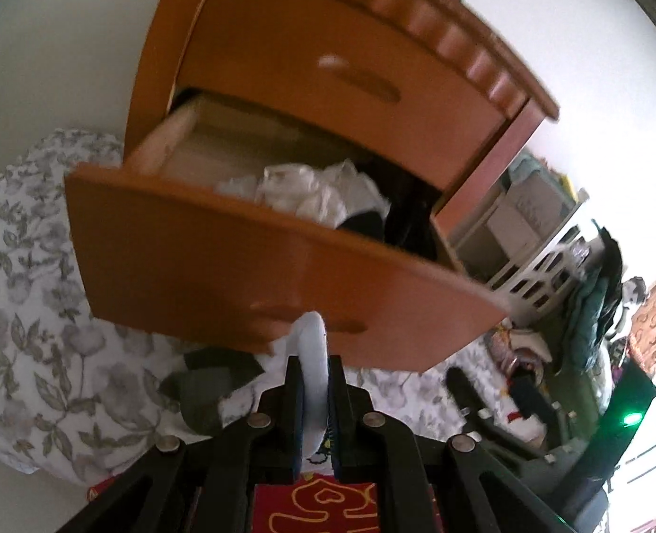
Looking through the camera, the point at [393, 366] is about 31.1 cm away.
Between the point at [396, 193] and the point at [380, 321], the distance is 16.1 cm.
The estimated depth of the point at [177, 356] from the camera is 32.2 cm.
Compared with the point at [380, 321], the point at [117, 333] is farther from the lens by 5.7 cm.
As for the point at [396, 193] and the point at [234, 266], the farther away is the point at [396, 193].
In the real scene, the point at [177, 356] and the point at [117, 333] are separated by 8.9 cm, point to point.
